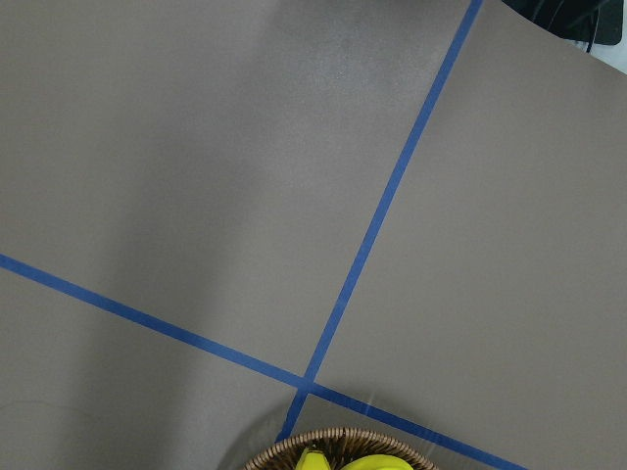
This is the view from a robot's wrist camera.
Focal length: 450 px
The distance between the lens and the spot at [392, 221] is 412mm.
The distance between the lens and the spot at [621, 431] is 436mm.
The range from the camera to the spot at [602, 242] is 439mm.
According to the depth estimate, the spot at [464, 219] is 421mm from the camera.
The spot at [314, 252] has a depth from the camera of 402mm.
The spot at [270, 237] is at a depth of 398mm.
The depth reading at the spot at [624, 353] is 439mm.
